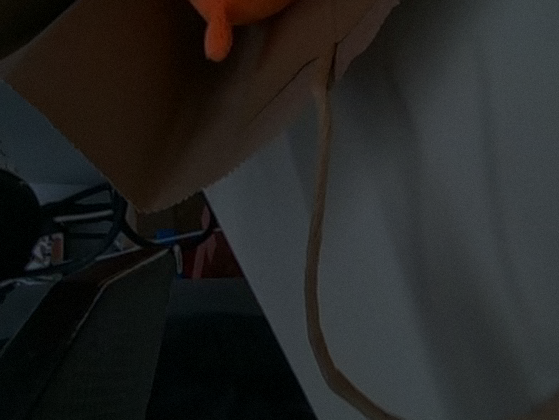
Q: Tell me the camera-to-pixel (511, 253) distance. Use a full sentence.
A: Pixel (511, 253) has a depth from the camera of 112 millimeters.
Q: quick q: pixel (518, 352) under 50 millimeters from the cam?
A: nope
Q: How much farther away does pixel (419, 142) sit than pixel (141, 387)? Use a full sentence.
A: With pixel (141, 387) set to zero depth, pixel (419, 142) sits at 54 millimeters.
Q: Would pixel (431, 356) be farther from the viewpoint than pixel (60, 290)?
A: yep
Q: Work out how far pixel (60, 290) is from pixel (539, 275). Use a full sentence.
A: Pixel (539, 275) lies at a distance from pixel (60, 290) of about 83 millimeters.
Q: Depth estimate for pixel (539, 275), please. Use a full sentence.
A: Looking through the camera, pixel (539, 275) is about 105 millimeters away.
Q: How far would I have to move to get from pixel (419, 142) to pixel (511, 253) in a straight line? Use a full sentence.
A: Taking depth into account, pixel (419, 142) and pixel (511, 253) are 41 millimeters apart.
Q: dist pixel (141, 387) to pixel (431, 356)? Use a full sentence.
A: Measured point to point, pixel (141, 387) and pixel (431, 356) are 79 millimeters apart.
